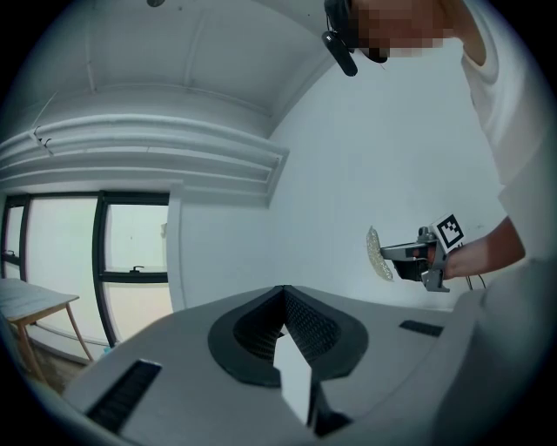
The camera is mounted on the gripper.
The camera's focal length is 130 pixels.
[request] What distance is the spot at pixel 266,246 from the camera at? Answer in a sentence.
[reply] The camera is separated from the spot at pixel 266,246 by 143.6 cm.
[request] I want to know how far the spot at pixel 340,154 is from the scrubber at 376,253. Answer in a sentence.
[reply] In the real scene, the spot at pixel 340,154 and the scrubber at 376,253 are separated by 74.9 cm, point to point.
[request] What's the camera depth reading for the scrubber at 376,253? Use a full sentence.
[reply] The camera's distance to the scrubber at 376,253 comes out to 23.3 cm.
